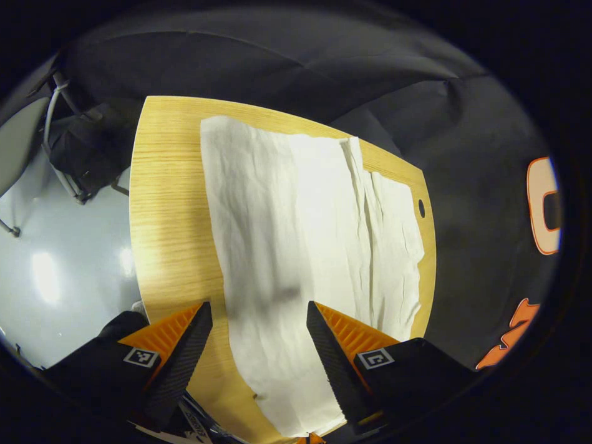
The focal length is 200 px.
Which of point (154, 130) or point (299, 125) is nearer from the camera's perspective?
point (154, 130)

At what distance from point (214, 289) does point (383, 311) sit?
1.032 ft

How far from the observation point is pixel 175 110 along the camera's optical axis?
140 millimetres

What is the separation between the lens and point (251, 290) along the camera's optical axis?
167 millimetres

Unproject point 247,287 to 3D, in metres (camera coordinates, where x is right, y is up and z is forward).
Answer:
(-0.042, -0.067, 0.166)

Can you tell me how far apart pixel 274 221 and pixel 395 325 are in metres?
0.395

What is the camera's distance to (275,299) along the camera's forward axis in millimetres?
182

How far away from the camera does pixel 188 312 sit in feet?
0.364

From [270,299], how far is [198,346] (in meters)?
0.093

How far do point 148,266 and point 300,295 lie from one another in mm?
153

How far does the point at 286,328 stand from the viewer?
0.182 m

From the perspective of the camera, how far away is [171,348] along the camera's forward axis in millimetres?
66

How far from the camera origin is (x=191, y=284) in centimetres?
13.8

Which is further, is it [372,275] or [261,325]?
[372,275]

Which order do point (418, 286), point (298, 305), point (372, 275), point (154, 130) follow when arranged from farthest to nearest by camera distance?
point (418, 286), point (372, 275), point (298, 305), point (154, 130)

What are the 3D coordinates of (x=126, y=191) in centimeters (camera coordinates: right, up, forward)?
(-67.9, 15.3, 58.6)

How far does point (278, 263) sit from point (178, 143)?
0.160 meters

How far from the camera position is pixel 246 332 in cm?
15.7

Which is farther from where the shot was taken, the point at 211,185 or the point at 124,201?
the point at 124,201

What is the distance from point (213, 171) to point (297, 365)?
10.00 inches

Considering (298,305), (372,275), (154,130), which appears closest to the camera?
(154,130)

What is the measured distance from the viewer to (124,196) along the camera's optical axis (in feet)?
1.920

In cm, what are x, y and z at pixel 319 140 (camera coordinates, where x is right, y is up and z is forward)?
(3.8, 13.0, 26.1)
